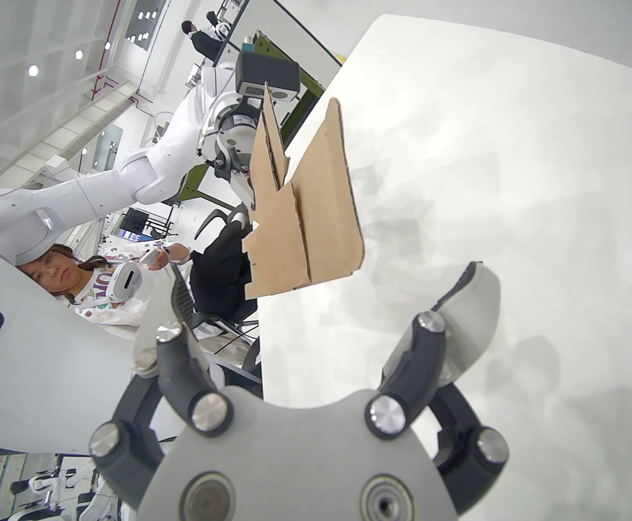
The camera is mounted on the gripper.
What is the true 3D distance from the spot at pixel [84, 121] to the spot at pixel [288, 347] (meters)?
7.01 m
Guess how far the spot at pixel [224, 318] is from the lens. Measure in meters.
0.85 m
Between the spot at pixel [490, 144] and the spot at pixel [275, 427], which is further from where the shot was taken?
the spot at pixel [490, 144]
